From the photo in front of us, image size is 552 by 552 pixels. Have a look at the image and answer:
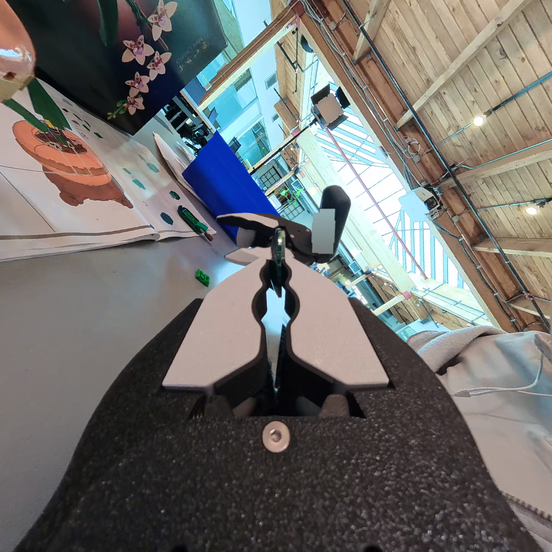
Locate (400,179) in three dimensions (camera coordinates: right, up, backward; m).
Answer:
(2.118, 1.635, -3.926)

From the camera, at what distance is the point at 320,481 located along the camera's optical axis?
0.04 metres

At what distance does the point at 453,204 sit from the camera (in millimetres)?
3742

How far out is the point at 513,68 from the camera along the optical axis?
2239mm

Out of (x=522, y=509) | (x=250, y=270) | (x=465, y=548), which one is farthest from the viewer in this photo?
(x=522, y=509)

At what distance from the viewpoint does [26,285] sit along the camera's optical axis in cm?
10.3

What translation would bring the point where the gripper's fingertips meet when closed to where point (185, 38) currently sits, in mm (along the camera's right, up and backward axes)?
(-107, 272, -129)

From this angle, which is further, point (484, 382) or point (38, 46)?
point (484, 382)

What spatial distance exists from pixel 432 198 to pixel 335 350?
4.39m

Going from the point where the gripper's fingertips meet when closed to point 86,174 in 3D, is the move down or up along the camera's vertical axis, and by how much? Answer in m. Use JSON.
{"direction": "up", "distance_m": 0.067}

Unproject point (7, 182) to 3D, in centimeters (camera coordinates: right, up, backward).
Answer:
(-14.5, 5.0, -12.5)

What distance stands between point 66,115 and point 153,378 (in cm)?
27.9

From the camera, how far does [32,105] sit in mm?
163

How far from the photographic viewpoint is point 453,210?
376.6 cm

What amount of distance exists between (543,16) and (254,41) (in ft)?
11.87

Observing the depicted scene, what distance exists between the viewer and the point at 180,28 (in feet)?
0.86

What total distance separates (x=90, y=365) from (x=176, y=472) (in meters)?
0.09

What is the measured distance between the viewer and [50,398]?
0.09m

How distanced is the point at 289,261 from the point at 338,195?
21.0cm

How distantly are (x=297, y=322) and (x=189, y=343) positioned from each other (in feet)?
0.12

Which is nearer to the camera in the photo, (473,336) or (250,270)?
(250,270)

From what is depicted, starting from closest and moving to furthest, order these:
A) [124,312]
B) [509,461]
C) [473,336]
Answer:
[124,312]
[509,461]
[473,336]

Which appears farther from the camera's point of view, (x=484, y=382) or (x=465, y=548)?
(x=484, y=382)

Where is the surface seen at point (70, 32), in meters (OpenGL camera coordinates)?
(-0.183, 0.216, -0.206)

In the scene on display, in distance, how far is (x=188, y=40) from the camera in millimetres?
279

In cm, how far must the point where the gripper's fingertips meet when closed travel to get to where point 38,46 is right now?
28.7

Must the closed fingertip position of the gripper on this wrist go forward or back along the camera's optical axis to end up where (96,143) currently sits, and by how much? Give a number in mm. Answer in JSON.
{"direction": "forward", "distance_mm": 86}
